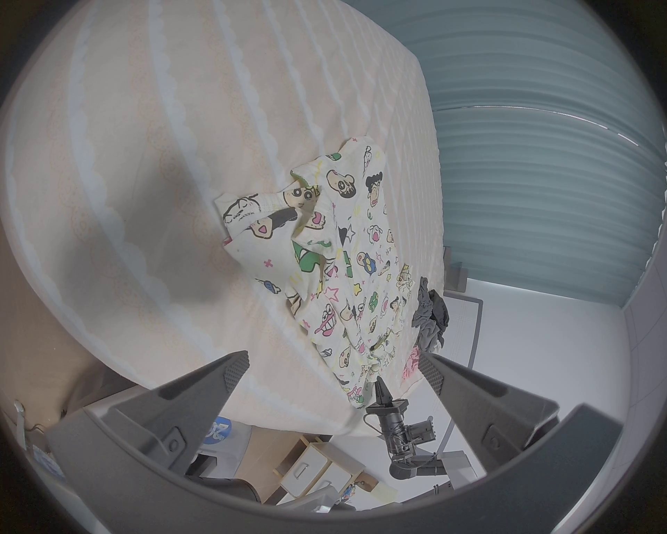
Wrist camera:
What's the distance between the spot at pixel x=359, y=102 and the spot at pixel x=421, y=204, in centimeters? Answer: About 49.4 centimeters
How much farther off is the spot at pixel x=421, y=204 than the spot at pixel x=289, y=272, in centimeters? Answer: About 47.4 centimeters
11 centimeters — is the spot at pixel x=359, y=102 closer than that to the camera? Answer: No
